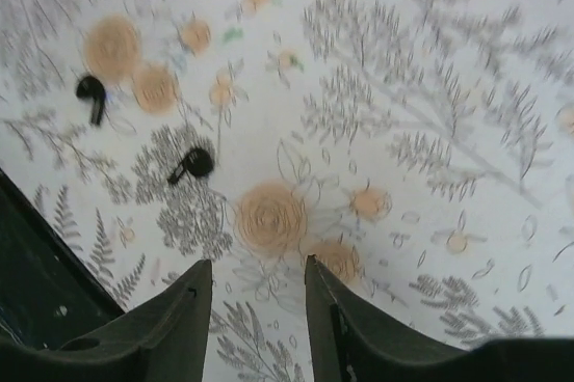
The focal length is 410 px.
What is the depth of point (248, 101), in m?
0.231
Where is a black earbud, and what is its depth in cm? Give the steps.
Location: (89, 87)
Opposite edges: (83, 77), (102, 114)
Apparent size = √((102 - 83)² + (114 - 77)²) = 42 px
Physical size ≈ 2.4 cm
Depth = focal length × physical size / apparent size = 410 × 2.4 / 42 = 23.4 cm
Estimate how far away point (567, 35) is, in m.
0.189
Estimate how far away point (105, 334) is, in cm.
8.1
